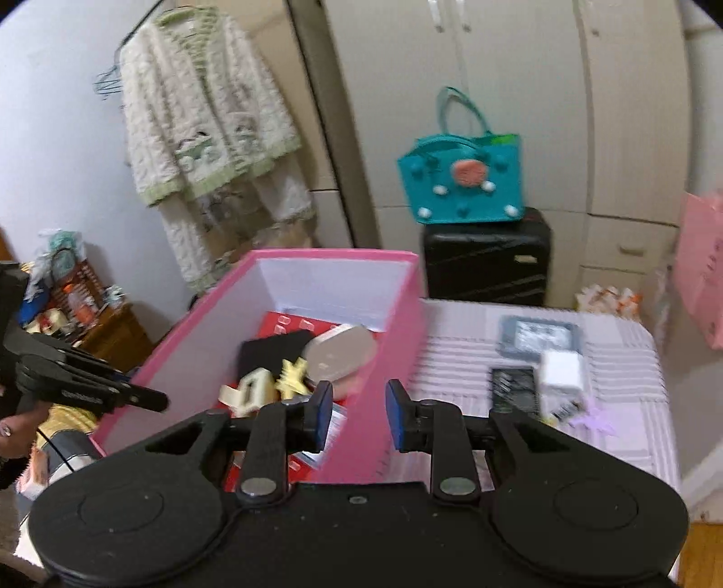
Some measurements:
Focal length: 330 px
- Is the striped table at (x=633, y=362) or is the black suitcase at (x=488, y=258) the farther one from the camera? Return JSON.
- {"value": "black suitcase"}
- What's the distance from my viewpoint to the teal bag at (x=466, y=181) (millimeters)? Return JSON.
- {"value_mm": 733}
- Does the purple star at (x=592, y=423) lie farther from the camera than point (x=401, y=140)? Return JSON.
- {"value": false}
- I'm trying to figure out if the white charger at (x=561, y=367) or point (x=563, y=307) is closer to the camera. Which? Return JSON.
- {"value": "white charger at (x=561, y=367)"}
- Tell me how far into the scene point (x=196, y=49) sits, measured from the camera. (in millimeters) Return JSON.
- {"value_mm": 719}
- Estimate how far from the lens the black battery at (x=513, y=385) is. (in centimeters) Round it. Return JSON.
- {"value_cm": 30}
